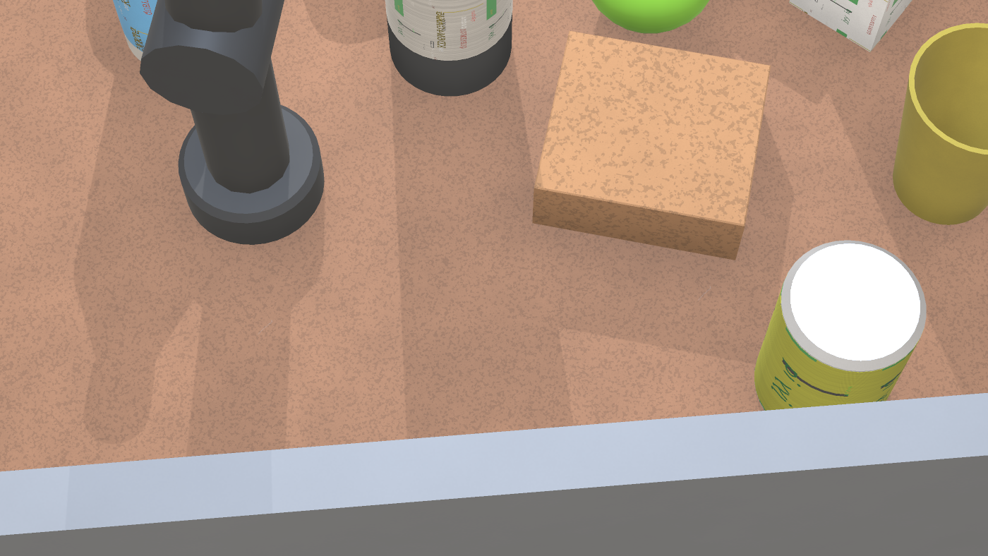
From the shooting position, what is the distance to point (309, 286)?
3.324ft

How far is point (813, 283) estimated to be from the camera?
0.892 m

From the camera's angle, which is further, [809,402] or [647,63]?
[647,63]

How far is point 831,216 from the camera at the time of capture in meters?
1.034

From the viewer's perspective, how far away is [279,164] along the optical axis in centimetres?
99.1

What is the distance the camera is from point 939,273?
1.018m

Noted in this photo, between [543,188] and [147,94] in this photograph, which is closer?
[543,188]

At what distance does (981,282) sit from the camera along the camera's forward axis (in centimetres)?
101.5

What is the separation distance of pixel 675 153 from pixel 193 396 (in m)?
0.307

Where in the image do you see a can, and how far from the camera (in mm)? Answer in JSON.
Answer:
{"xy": [840, 328], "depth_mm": 881}

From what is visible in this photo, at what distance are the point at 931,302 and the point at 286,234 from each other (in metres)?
0.377

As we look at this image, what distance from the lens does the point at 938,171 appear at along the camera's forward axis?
970mm

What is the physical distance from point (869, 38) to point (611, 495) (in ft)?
2.023

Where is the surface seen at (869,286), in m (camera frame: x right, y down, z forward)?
(0.192, 0.005, 0.892)

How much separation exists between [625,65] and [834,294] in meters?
0.215

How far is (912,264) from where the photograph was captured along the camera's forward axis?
3.347 ft

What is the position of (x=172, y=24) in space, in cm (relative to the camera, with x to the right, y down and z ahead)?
(-15.8, -12.5, 85.7)

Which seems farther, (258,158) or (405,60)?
(405,60)
